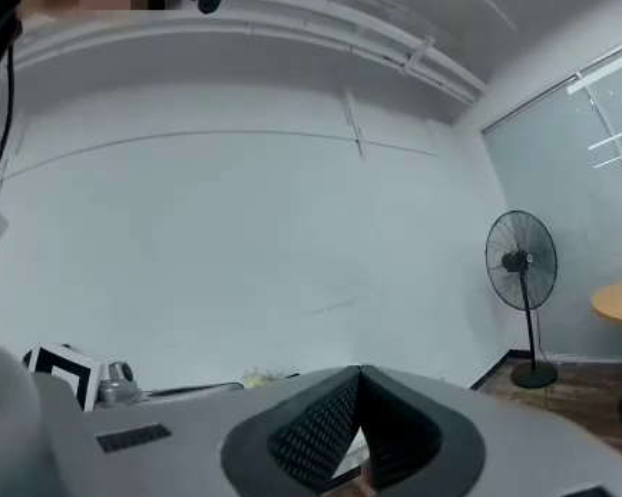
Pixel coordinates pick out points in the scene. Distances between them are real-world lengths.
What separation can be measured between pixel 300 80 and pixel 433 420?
200.2 centimetres

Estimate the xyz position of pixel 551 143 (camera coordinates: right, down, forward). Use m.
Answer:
(1.965, -0.957, 1.029)

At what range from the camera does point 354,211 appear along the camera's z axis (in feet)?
4.39

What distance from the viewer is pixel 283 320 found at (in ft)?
3.50

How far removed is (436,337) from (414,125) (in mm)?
1934

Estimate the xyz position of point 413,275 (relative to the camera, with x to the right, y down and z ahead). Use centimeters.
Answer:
(69.4, 18.7, 135.3)

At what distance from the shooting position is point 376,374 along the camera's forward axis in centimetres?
9.2

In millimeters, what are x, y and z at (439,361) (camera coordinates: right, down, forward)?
(884, 822, 1244)

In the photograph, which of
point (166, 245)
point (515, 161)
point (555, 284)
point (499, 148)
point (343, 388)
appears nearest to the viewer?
point (343, 388)

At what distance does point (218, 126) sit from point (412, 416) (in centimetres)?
152.4

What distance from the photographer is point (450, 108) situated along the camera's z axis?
6.423 feet

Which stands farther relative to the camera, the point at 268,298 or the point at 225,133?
the point at 225,133

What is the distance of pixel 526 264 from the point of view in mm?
1143

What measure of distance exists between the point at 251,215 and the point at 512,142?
2339 mm

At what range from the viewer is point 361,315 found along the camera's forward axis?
1.19 m

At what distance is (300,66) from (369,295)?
1892mm

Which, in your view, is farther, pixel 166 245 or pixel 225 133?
pixel 225 133

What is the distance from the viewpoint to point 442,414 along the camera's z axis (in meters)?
0.06

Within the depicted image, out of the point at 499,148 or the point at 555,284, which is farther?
the point at 499,148

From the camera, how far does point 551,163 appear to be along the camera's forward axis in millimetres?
1064

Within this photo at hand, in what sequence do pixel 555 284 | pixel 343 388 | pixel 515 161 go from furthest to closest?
pixel 515 161, pixel 555 284, pixel 343 388

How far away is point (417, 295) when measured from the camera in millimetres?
1323

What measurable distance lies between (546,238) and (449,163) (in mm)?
1166
